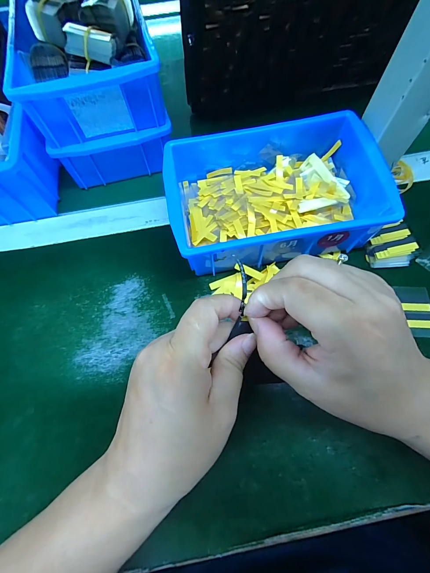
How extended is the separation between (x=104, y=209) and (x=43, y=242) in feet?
0.26

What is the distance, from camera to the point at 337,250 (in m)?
0.29

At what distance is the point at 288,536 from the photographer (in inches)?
7.96

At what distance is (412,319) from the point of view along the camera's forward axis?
0.907 ft

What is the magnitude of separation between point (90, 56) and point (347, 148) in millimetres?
264

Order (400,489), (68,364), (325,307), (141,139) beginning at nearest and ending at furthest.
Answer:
(325,307) → (400,489) → (68,364) → (141,139)

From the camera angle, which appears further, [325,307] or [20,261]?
[20,261]

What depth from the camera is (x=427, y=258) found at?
287mm

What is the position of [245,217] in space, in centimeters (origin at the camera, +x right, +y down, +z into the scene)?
(3.1, -7.1, 28.2)

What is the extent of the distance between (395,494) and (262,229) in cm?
24.8

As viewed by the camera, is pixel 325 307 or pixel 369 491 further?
pixel 369 491

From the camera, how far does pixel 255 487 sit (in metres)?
0.22

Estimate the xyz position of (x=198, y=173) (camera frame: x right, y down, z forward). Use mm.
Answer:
(-19, -132, 320)

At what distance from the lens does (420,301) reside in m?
0.27

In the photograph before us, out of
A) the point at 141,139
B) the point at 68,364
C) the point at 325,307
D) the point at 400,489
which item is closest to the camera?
the point at 325,307

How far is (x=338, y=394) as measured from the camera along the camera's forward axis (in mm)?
138

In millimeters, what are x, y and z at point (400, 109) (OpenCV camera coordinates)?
(157, -150, 232)

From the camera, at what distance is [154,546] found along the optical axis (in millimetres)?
205

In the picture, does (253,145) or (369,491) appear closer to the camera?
(369,491)

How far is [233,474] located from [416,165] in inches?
15.67

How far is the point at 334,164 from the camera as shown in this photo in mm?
312

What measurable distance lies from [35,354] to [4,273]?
0.338 feet

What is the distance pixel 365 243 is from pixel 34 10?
396 millimetres
